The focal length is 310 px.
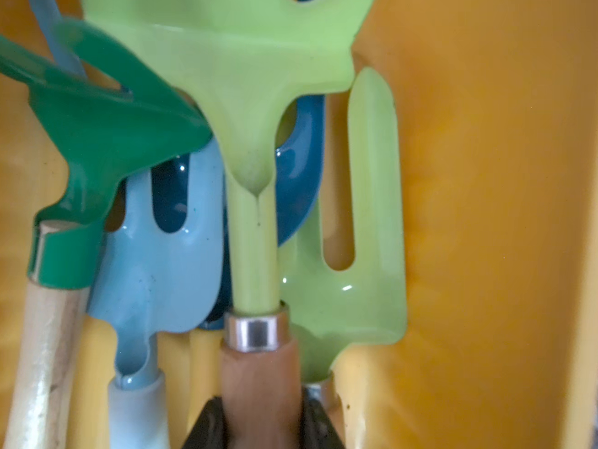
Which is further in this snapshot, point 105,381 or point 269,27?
point 105,381

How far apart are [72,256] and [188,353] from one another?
0.160 feet

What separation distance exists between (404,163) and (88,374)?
13.3 centimetres

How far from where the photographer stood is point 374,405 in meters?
0.118

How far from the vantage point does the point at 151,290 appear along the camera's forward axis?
90 millimetres

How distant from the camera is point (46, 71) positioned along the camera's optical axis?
3.09 inches

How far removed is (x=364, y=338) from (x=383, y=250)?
29mm

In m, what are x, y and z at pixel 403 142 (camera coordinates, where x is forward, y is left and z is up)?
(0.102, -0.032, 0.023)

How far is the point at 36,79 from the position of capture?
0.079m

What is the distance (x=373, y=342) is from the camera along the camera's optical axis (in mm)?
106

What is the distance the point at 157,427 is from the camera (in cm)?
9.0

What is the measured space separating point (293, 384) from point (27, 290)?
0.083 metres

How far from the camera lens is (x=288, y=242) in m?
0.105

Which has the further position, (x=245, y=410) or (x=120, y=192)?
(x=120, y=192)

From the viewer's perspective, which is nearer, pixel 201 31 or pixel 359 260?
pixel 201 31

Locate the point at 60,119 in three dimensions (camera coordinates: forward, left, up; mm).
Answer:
(85, 70, 29)

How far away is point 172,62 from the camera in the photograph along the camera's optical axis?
0.254ft

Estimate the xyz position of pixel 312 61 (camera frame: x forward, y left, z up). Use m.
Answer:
(0.085, -0.003, 0.040)

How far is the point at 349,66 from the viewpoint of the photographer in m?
0.088

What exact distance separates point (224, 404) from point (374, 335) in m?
0.054
